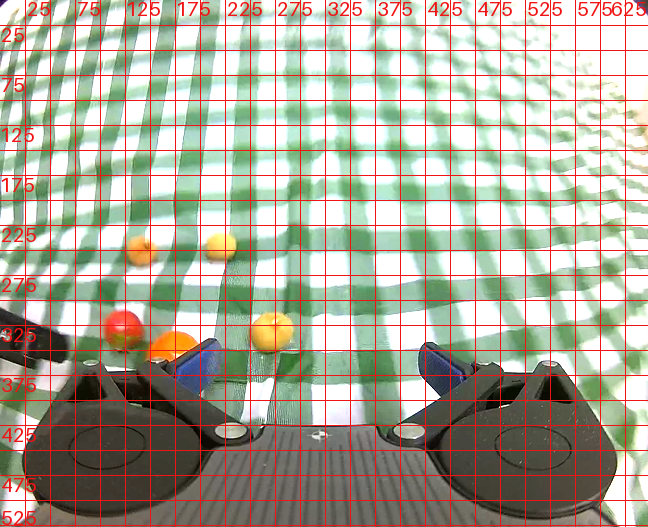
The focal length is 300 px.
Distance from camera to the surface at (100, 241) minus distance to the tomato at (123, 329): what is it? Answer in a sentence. With the tomato at (123, 329) set to zero depth, the surface at (100, 241) sits at 8.9 centimeters.
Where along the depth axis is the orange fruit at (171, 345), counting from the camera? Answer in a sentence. The orange fruit at (171, 345) appears at a camera distance of 16.0 centimeters.
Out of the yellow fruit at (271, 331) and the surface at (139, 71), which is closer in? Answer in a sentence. Of the yellow fruit at (271, 331) and the surface at (139, 71), nearest the camera position is the yellow fruit at (271, 331).
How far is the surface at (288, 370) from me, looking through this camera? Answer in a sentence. The surface at (288, 370) appears at a camera distance of 18.7 centimeters.
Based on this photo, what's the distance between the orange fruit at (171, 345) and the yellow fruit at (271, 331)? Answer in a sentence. A straight line from the orange fruit at (171, 345) to the yellow fruit at (271, 331) would be 6.5 centimeters long.
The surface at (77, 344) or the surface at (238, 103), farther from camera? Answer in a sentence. In terms of distance to the camera, between the surface at (77, 344) and the surface at (238, 103) the larger belongs to the surface at (238, 103).
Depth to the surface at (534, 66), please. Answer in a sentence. The camera's distance to the surface at (534, 66) comes out to 34.9 centimeters.
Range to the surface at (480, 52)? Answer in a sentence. The camera's distance to the surface at (480, 52) comes out to 34.0 centimeters.
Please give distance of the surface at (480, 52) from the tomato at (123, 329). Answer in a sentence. The 3D distance between the surface at (480, 52) and the tomato at (123, 329) comes to 57.8 centimeters.
